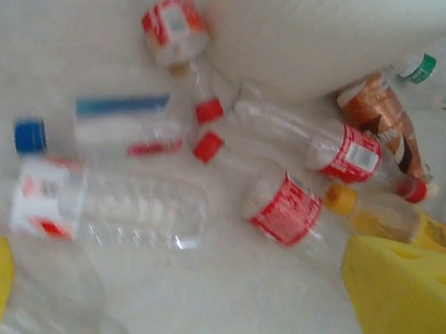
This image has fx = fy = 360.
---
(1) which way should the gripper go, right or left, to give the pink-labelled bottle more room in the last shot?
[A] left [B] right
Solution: A
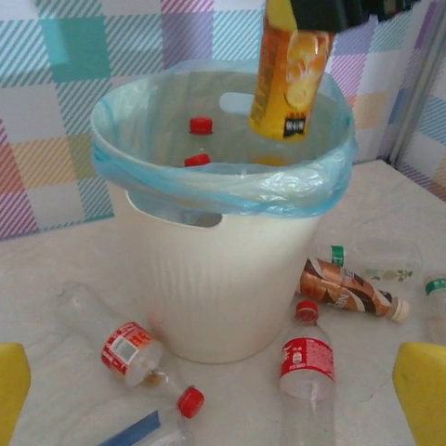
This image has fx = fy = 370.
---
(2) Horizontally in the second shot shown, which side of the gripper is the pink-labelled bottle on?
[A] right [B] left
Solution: B
